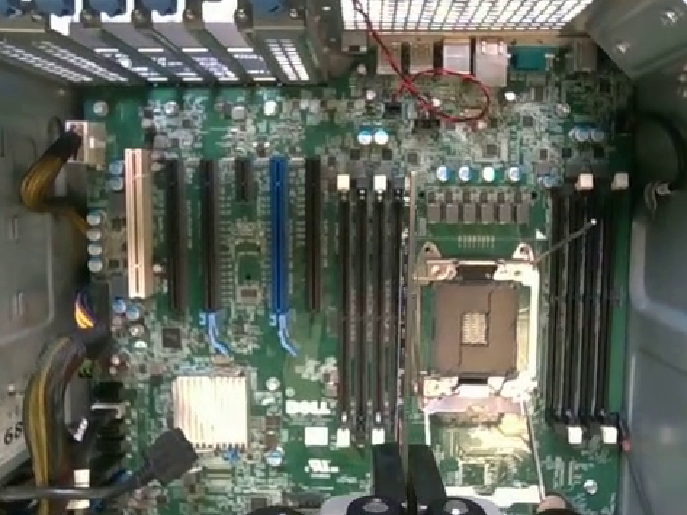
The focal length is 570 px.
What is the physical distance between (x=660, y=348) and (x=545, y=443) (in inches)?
3.64

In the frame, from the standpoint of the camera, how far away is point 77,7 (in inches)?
8.86

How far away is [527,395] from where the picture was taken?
345 millimetres

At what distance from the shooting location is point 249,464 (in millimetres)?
359

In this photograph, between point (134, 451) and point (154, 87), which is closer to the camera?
point (154, 87)

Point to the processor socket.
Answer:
(475, 330)

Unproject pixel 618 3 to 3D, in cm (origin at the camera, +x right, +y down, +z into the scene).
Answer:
(11.6, -10.7, 23.4)

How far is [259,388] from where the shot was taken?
0.353m

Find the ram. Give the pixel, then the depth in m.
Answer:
(410, 315), 0.344 m

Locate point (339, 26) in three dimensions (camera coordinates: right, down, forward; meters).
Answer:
(-0.002, -0.118, 0.290)

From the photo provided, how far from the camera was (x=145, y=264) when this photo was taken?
1.095 ft

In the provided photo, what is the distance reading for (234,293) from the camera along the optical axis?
34.8 centimetres

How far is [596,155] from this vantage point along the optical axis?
33.1 cm

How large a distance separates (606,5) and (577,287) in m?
0.161

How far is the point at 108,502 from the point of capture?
359 millimetres

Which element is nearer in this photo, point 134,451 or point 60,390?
point 60,390

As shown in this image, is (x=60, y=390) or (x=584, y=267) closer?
(x=60, y=390)

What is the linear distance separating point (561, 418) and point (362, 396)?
11.9 cm

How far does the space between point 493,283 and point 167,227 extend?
0.195 meters
